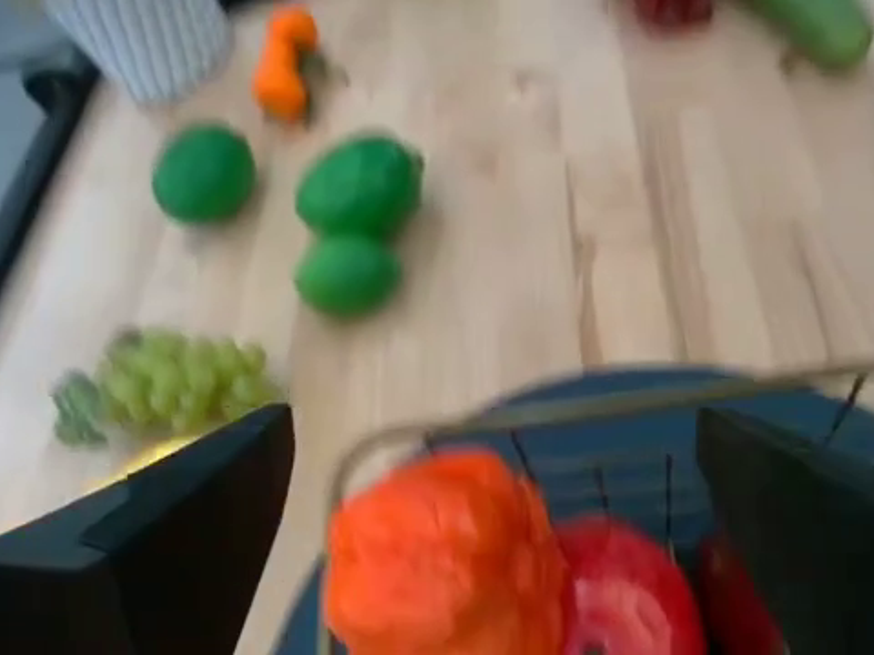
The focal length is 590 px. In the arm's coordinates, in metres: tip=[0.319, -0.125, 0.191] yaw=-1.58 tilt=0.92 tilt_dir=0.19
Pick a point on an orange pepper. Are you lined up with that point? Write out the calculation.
Orange pepper: pixel (443, 554)
Spot straight below the gripper: (541, 534)
Error right in the image ~ -0.023 m
Error up in the image ~ -0.010 m
Image right, in the arm's axes = (cos(yaw), sin(yaw)) = (cos(-1.58), sin(-1.58)) = (-0.009, -1.000)
Image up, in the arm's axes = (-sin(yaw), cos(yaw)) = (1.000, -0.009)
Move = error right * image right + error up * image up = -0.023 * (-0.009, -1.000) + (-0.010) * (1.000, -0.009) = (-0.010, 0.023) m
New position = tip + move = (0.319, -0.125) + (-0.010, 0.023) = (0.309, -0.102) m
Distance to move = sqrt((-0.010)**2 + 0.023**2) = 0.025 m
Lined up (within 0.02 m)? 0.025 >= 0.02, so no
